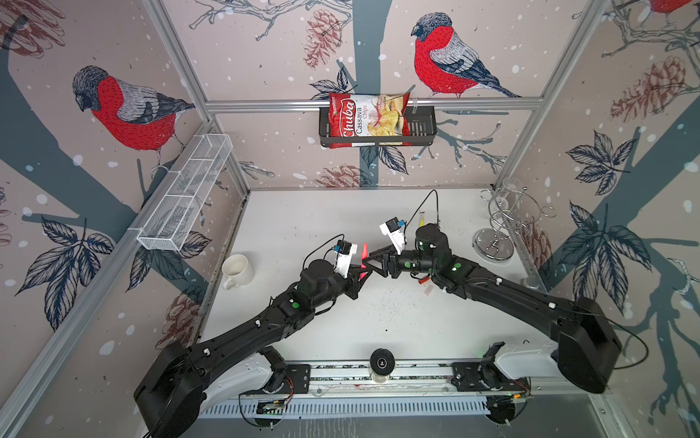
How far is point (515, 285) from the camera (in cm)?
52.8
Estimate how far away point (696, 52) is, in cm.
51.2
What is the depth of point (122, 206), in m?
0.650
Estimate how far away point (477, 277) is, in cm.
56.6
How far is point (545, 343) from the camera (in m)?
0.531
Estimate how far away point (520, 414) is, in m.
0.695
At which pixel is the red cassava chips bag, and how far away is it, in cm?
(351, 114), 89.1 cm
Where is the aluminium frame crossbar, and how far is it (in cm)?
(210, 105), 93.7 cm
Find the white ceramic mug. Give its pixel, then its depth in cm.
(238, 270), 88.6 cm
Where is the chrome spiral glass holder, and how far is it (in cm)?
(515, 210), 114.1 cm
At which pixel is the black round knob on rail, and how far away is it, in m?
(382, 361), 0.672 m
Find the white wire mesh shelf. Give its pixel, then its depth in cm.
(170, 223), 71.7 cm
